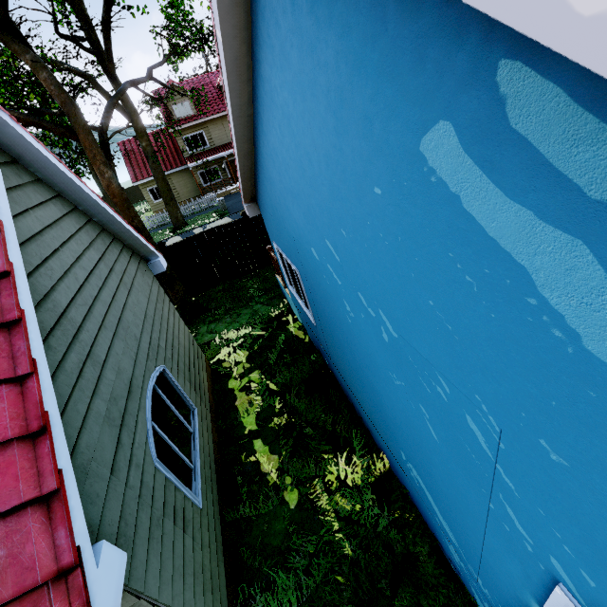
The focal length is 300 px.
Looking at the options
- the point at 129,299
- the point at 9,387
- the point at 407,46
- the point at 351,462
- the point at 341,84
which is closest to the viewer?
the point at 407,46

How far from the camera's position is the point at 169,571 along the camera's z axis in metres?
3.22

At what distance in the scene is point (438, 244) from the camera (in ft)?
5.16

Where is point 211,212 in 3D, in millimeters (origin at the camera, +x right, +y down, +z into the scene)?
(-7574, -7419, 24859)

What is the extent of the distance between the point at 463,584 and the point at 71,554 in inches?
179

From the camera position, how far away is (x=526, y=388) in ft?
4.60

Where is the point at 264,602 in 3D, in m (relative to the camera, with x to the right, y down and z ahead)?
(-0.56, 4.22, 4.29)

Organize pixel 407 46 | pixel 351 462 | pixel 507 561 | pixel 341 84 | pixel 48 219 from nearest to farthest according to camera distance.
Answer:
1. pixel 407 46
2. pixel 341 84
3. pixel 507 561
4. pixel 48 219
5. pixel 351 462

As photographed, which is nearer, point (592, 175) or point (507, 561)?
point (592, 175)

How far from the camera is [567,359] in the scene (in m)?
1.14

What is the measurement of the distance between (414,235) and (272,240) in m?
6.24

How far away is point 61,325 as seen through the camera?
3254mm

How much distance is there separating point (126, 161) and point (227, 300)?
82.0ft

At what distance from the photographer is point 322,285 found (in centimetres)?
445

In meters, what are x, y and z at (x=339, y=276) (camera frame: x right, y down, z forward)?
(0.41, -0.31, 3.50)

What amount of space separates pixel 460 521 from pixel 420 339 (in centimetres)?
220

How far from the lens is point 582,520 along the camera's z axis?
1.41m

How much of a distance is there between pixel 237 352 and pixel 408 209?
802 centimetres

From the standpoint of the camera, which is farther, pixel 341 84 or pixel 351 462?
pixel 351 462

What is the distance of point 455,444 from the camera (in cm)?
239

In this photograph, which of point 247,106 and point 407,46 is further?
point 247,106

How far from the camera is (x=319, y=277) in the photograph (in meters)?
4.48

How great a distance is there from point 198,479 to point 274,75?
5.54 meters
